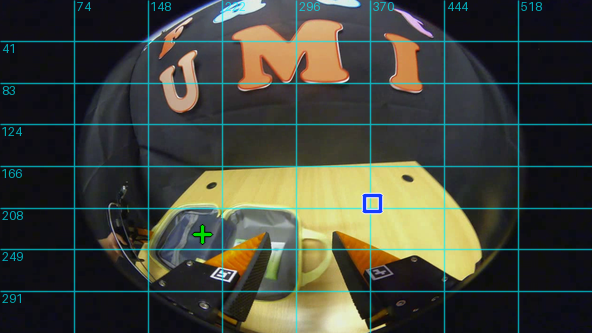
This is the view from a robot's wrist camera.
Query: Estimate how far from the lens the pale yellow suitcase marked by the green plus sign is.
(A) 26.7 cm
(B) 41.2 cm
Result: (A) 26.7 cm
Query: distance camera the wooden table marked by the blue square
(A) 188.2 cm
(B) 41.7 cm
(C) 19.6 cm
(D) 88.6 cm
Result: (B) 41.7 cm
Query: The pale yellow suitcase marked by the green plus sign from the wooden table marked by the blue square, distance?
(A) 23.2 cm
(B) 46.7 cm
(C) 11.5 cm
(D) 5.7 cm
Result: (B) 46.7 cm
